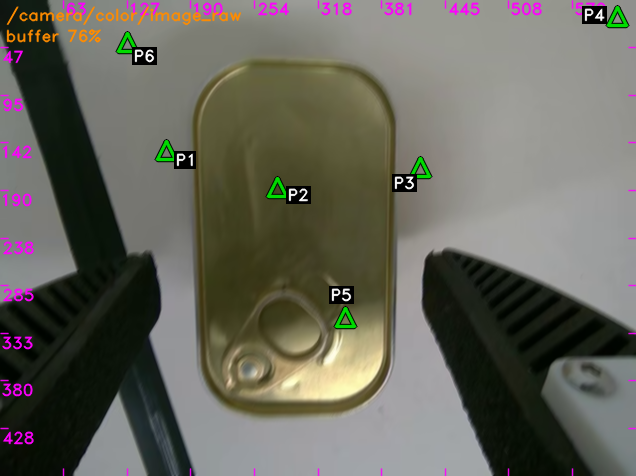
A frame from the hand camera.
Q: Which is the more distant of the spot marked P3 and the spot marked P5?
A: The spot marked P3
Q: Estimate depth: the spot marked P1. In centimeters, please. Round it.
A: 15 centimetres
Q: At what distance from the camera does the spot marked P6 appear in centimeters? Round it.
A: 14 centimetres
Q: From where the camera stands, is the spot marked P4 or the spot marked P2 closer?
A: The spot marked P2
